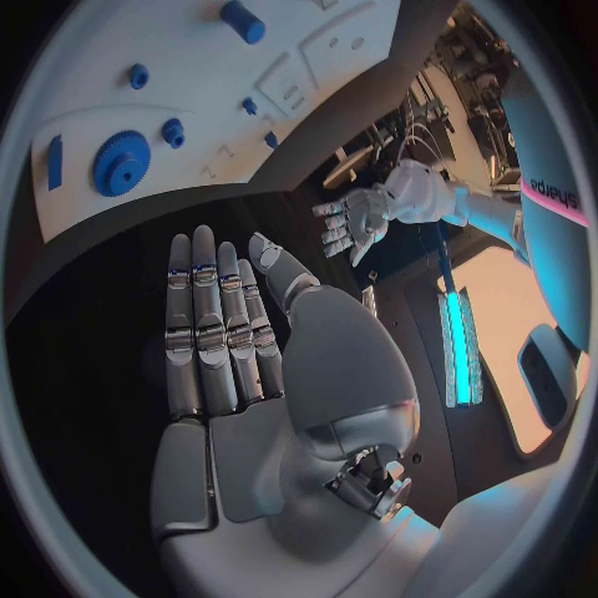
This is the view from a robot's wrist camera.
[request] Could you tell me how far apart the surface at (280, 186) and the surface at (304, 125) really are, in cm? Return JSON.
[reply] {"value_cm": 31.8}
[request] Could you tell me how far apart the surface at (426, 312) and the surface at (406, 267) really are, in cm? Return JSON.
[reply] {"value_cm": 94.2}
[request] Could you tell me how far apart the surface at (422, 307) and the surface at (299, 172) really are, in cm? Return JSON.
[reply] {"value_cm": 191.6}
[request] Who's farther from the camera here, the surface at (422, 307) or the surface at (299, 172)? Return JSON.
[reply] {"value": "surface at (422, 307)"}
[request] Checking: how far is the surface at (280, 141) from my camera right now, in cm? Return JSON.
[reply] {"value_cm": 29.2}
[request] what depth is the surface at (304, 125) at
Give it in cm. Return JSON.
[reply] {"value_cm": 28.7}
